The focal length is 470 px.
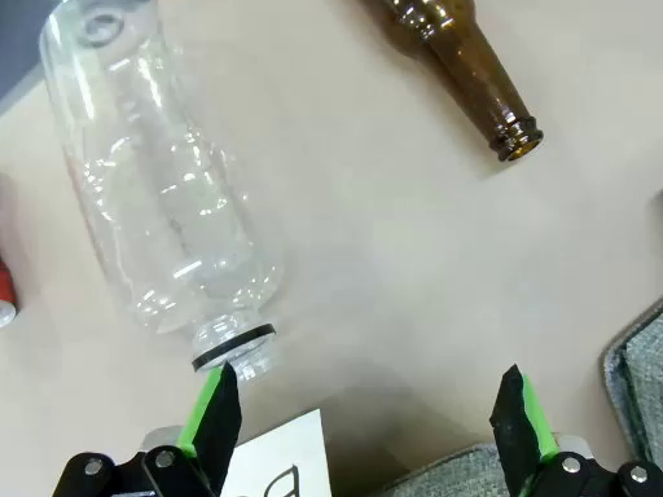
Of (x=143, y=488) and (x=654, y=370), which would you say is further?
(x=654, y=370)

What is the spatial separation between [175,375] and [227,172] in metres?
0.119

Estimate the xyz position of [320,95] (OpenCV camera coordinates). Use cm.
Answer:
(-0.6, -8.7, 25.8)

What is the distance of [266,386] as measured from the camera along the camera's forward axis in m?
0.242

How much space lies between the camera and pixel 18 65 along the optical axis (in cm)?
143.1

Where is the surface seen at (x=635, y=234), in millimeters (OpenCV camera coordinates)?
(167, -9, 221)

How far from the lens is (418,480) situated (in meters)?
0.207

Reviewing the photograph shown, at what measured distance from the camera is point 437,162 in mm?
243

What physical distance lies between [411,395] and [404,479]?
4.4 cm

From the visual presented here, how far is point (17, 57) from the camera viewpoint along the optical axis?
1440 millimetres

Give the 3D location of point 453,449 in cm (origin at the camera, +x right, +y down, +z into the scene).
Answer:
(6.4, 10.4, 22.3)

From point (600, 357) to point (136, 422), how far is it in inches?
10.45

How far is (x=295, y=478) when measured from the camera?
188 mm

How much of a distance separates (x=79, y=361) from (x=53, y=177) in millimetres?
126

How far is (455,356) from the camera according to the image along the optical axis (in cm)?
22.9

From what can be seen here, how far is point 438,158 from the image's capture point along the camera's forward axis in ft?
0.797

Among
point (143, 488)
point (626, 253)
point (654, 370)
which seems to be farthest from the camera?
point (626, 253)

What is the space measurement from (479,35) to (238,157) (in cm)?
14.6

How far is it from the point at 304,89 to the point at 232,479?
213 mm

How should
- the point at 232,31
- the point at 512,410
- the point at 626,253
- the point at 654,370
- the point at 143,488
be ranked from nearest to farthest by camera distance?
the point at 143,488
the point at 512,410
the point at 654,370
the point at 626,253
the point at 232,31

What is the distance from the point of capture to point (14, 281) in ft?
0.914

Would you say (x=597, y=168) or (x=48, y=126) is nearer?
(x=597, y=168)
